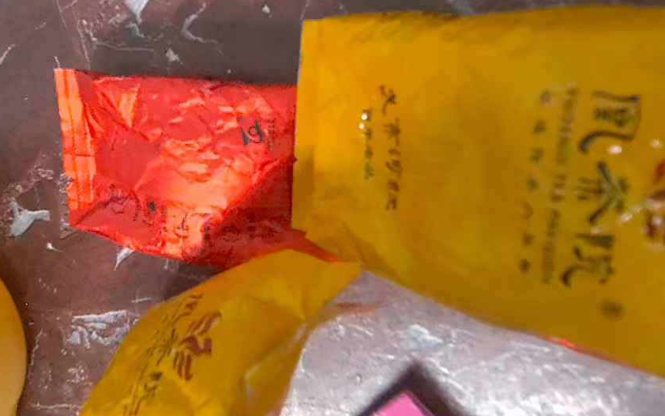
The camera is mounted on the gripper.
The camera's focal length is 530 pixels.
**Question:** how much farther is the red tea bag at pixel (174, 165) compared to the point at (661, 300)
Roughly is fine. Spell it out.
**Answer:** six centimetres

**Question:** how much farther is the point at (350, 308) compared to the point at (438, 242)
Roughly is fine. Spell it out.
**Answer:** five centimetres

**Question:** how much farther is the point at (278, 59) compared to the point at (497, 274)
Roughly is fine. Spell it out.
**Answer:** six centimetres

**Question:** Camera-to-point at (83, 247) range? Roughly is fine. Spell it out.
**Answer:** twenty centimetres

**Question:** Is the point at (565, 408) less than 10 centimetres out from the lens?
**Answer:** nope

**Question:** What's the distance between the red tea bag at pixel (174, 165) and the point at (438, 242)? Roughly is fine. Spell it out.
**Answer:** eight centimetres

